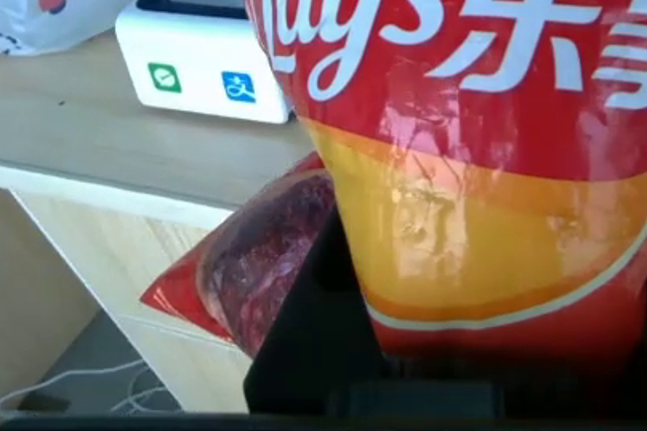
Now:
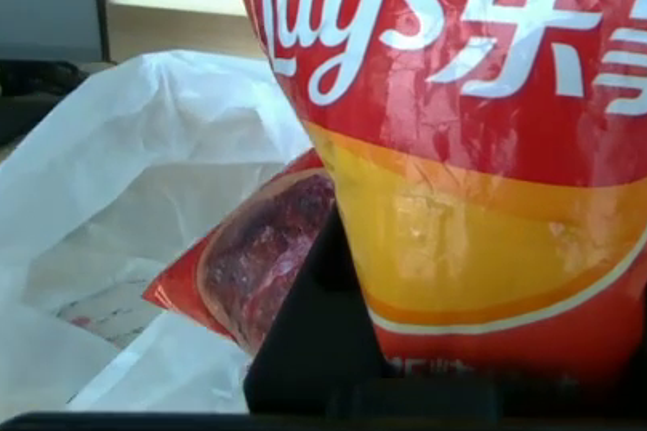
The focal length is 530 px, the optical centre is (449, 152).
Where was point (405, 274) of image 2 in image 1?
moved
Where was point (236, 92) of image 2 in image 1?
out of view
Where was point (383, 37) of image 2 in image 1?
moved
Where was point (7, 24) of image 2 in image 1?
out of view
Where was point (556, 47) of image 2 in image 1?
moved
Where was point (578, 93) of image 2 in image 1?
moved
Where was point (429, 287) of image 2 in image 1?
moved
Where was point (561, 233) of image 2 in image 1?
moved
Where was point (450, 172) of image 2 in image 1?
moved
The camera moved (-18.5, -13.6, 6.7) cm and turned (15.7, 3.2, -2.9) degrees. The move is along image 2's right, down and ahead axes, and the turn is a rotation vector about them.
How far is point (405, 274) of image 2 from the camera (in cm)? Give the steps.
In image 1: it moved, so can't triangulate
Estimated depth ≈ 6.4 cm
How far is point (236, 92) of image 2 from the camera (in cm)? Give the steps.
In image 1: out of view, so can't triangulate
Estimated depth ≈ 45.3 cm
